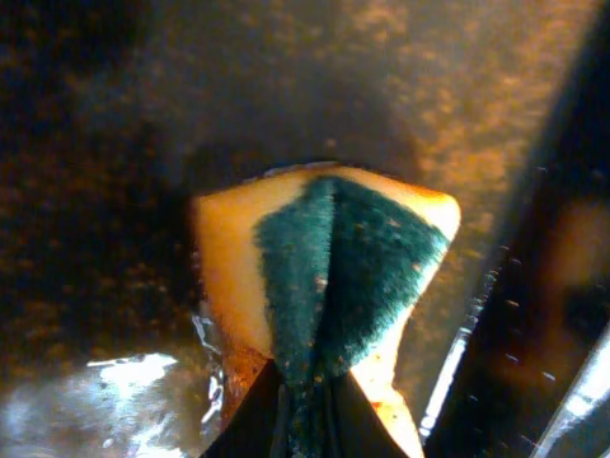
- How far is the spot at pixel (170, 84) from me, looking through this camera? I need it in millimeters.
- about 70 mm
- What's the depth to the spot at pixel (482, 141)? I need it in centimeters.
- about 12 cm
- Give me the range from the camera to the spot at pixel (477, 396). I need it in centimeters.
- about 15 cm
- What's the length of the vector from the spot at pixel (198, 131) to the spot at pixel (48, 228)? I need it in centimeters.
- about 3 cm
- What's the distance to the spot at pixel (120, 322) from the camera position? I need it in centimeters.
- about 8 cm
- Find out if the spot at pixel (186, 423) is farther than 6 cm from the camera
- yep
